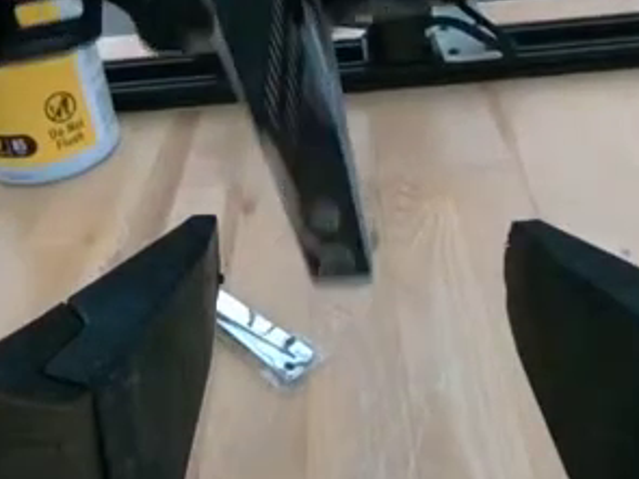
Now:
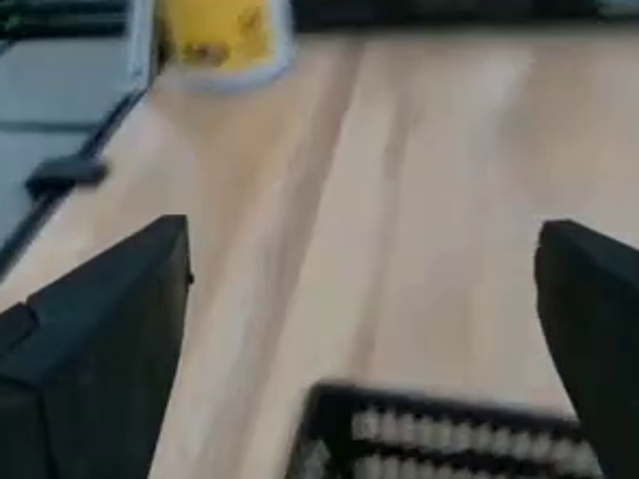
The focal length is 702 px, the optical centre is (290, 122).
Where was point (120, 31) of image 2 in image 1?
out of view
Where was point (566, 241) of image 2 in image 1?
on the gripper
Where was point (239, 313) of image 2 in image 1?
hidden
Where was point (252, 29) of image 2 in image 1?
[63, 117]
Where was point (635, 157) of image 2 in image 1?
[473, 225]
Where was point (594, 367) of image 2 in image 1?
on the gripper
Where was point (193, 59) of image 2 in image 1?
out of view
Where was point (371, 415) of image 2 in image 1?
out of view
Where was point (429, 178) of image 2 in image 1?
[261, 271]
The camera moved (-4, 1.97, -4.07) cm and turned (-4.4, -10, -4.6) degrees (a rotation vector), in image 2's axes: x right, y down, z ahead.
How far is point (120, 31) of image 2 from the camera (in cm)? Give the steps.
In image 1: out of view, so can't triangulate
Depth: about 70.2 cm
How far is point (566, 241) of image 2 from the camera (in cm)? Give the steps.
In image 1: it moves with the camera, so can't triangulate
Depth: about 9.4 cm
